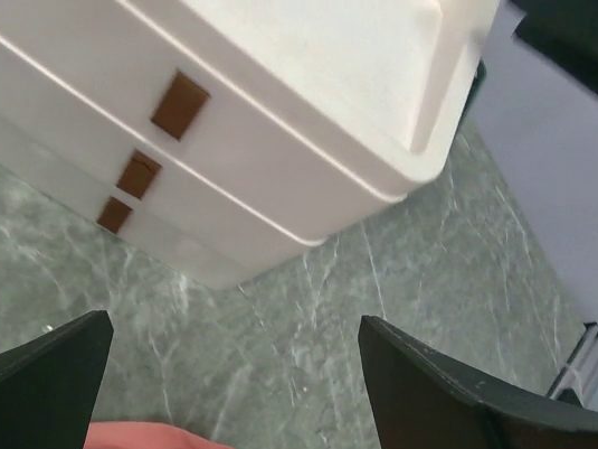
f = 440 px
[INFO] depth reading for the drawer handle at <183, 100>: 22.2 centimeters
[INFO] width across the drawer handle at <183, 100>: 1.9 centimeters
